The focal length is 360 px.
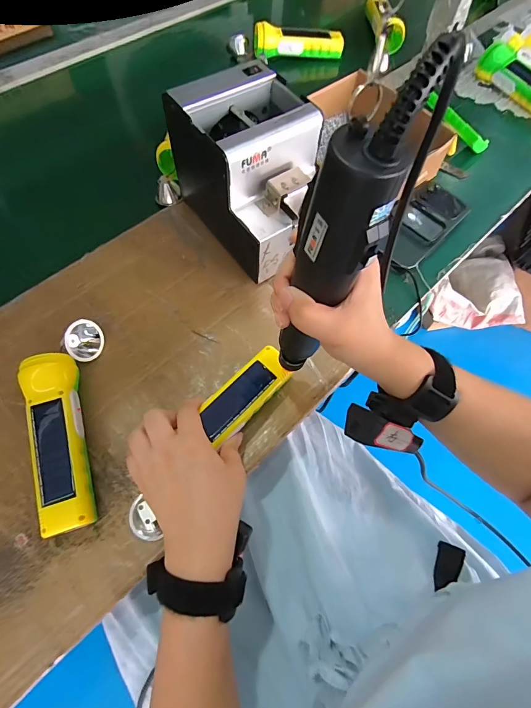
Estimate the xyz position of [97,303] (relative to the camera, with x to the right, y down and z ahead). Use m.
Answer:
(-0.200, -0.060, 0.431)

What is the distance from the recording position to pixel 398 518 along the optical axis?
1.315 feet

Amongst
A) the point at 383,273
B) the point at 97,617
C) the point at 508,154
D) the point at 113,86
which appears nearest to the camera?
the point at 383,273

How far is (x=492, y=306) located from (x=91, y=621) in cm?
127.1

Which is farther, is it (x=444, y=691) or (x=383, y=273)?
(x=383, y=273)

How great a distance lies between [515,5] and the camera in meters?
0.776

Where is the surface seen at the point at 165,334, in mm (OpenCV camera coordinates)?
(-116, -23, 420)

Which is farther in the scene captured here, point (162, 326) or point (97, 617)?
point (162, 326)

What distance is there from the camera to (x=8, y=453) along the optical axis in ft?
1.189

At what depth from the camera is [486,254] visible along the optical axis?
115.5cm

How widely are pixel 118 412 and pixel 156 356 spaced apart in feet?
0.237

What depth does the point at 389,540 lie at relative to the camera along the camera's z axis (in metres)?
0.387

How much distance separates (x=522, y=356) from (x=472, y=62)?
974mm

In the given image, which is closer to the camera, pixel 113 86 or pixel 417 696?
pixel 417 696

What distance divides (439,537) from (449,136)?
50.2 cm

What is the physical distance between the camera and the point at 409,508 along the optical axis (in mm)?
407

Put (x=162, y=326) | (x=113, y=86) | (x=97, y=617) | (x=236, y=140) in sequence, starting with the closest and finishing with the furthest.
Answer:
1. (x=97, y=617)
2. (x=236, y=140)
3. (x=162, y=326)
4. (x=113, y=86)

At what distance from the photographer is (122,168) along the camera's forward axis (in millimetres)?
1025

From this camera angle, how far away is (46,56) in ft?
2.125

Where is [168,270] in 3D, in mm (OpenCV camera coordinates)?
(-124, -107, 460)

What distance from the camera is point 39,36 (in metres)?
0.663

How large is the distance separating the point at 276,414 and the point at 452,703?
0.819 ft

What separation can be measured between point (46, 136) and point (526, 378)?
5.354 feet
